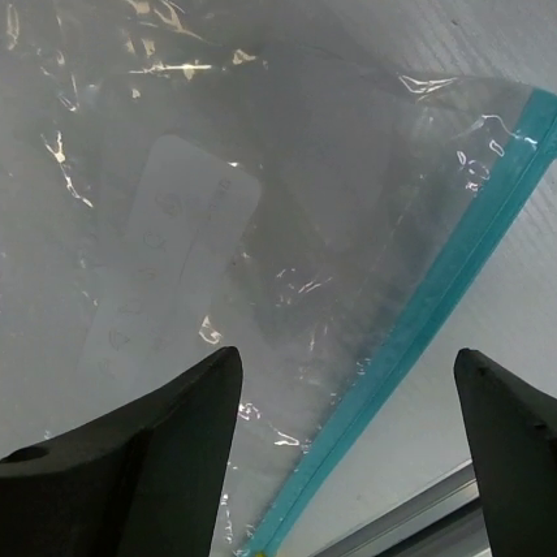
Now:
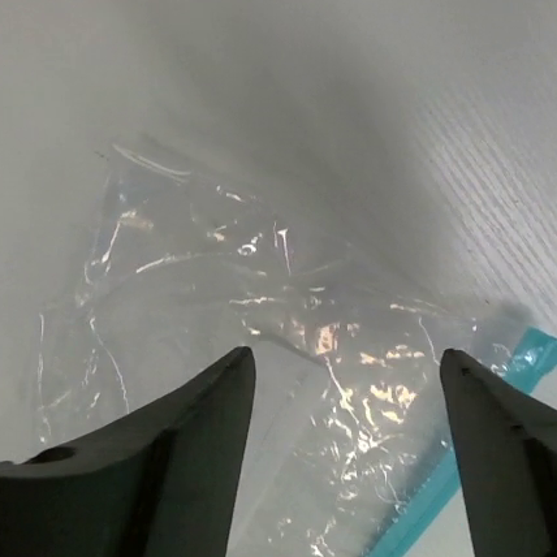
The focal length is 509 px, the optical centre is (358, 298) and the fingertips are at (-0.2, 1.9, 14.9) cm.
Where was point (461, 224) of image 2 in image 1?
out of view
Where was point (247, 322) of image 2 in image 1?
[153, 112]
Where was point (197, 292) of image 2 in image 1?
[67, 67]
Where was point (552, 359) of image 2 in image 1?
out of view
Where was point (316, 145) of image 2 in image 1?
out of view
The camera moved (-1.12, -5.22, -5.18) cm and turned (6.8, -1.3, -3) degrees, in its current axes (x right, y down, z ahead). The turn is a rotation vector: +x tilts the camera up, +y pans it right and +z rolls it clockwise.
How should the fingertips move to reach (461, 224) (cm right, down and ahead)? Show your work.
Match in image 1: out of view, so can't triangulate
Depth by eye ≈ 19.4 cm
Right of the camera = (x − centre x) × depth ÷ focal length = (461 − 358) × 19.4 ÷ 509 = 3.9 cm
Down from the camera = (y − centre y) × depth ÷ focal length = (224 − 298) × 19.4 ÷ 509 = -2.8 cm
Offset = (right, down, depth) − fingertips = (3.9, -2.8, 19.4) − (-0.2, 1.9, 14.9) = (4.1, -4.7, 4.5) cm
Between the fingers? no
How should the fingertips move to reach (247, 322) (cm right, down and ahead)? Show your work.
Match in image 1: (153, 112)
Lens distortion: small
With the camera's turn undone = (153, 112) rotated by (-6.8, 1.3, 3) degrees = (181, 170)
Disparity in y = 170 − 322 = -152 px
Pixels from centre = 170 − 298 = -128 px
Depth = (focal length × move down − pixels from centre × move ahead) ÷ disparity = (509 × (-5.22) − (-128) × (-5.18)) ÷ (-152) = (-2656.98 − 663.04) ÷ (-152) = -3320.02 ÷ (-152) = 21.8 cm
Right of the camera = (x − centre x) × depth ÷ focal length = (247 − 358) × 21.8 ÷ 509 = -4.8 cm
Down from the camera = (y − centre y) × depth ÷ focal length = (322 − 298) × 21.8 ÷ 509 = 1.0 cm
Offset = (right, down, depth) − fingertips = (-4.8, 1.0, 21.8) − (-0.2, 1.9, 14.9) = (-4.6, -0.9, 6.9) cm
Between the fingers? no
